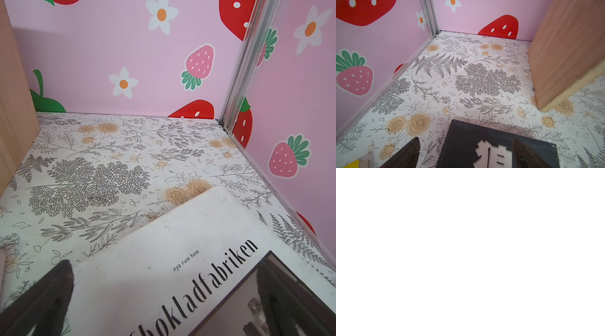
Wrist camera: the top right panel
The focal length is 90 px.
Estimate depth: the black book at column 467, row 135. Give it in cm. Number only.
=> 14.5
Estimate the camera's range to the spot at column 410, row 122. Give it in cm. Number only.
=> 17.3
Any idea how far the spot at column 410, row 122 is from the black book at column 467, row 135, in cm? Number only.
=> 10.8
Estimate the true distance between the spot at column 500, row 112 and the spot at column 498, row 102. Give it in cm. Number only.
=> 2.0
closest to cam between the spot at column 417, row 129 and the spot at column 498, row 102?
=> spot at column 417, row 129
